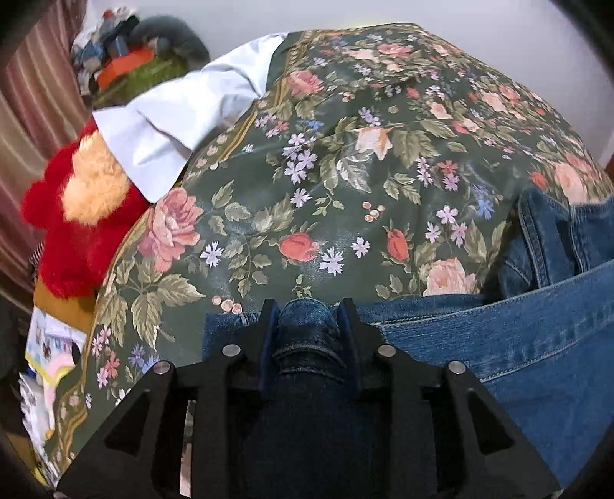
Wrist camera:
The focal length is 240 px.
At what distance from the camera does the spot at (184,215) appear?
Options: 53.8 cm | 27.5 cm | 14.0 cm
14.0 cm
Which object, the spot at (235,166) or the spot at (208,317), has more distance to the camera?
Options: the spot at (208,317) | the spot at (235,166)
the spot at (235,166)
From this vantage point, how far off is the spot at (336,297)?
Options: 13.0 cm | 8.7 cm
13.0 cm
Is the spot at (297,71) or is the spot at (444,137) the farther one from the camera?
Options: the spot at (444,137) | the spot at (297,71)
the spot at (297,71)
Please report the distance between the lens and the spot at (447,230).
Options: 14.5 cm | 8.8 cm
14.5 cm
